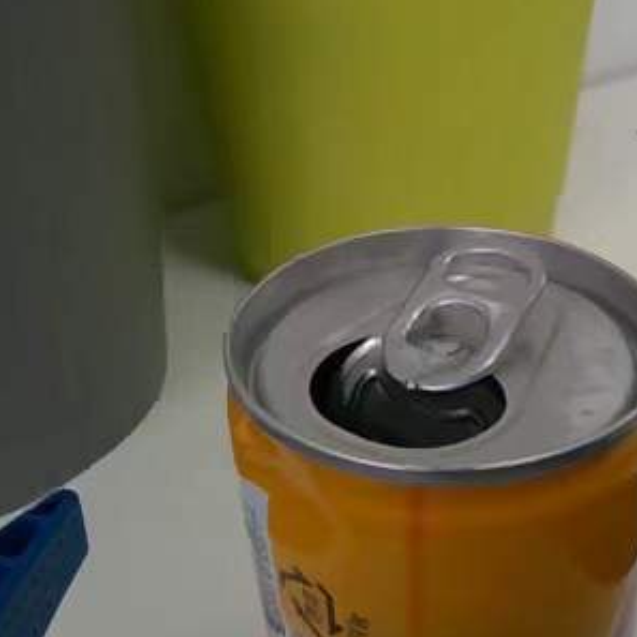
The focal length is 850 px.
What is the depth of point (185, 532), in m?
0.250
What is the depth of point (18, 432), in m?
0.252
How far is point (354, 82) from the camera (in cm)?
30.3
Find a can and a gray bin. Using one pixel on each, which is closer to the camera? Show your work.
Can: pixel (449, 500), depth ≈ 7.9 cm
Gray bin: pixel (28, 290), depth ≈ 23.7 cm
Depths: 7.9 < 23.7
Closer: can
